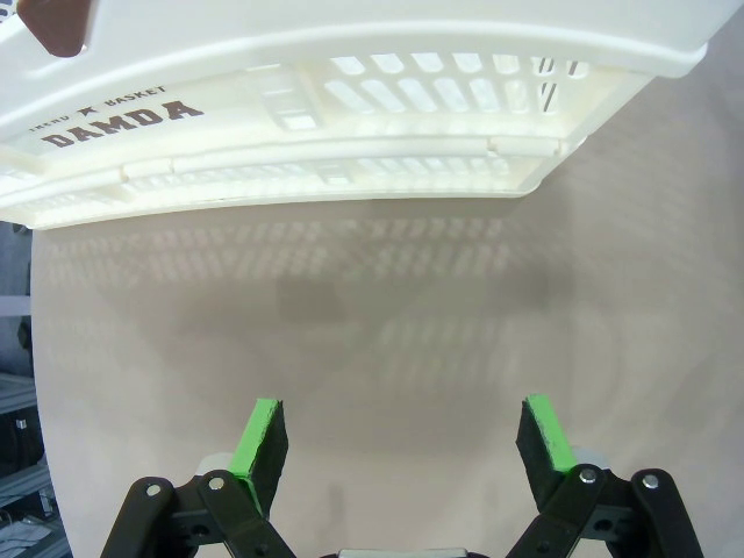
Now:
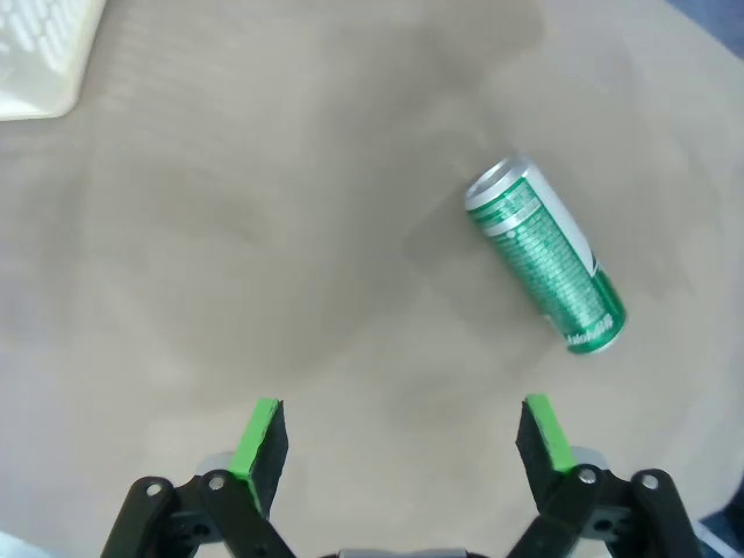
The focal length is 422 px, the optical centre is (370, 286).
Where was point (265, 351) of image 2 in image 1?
[724, 403]
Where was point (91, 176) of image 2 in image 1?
[577, 263]
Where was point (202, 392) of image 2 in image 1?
[680, 454]
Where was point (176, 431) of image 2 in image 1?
hidden
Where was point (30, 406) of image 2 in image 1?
[488, 527]
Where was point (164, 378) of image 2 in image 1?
[652, 452]
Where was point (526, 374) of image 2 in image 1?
out of view
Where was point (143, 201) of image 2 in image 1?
[635, 286]
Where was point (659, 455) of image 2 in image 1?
out of view
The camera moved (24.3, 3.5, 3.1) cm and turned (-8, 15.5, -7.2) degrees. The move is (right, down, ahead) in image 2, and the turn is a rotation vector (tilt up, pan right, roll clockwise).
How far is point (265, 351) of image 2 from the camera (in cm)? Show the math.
Same point in image 1: (724, 403)
Lens distortion: too large to triangulate
Estimated depth ~ 25.8 cm
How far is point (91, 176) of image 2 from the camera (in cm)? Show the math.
Same point in image 1: (577, 263)
Lens distortion: too large to triangulate
Estimated depth ~ 22.5 cm
